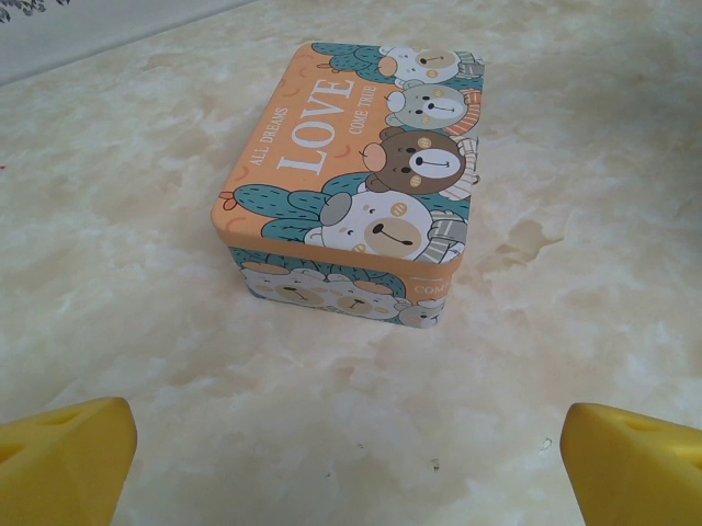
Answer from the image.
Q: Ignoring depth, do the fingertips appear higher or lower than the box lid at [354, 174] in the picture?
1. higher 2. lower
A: 2. lower
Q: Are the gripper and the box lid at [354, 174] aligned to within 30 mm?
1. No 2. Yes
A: 2. Yes
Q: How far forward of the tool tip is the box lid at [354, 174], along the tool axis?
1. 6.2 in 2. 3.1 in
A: 1. 6.2 in
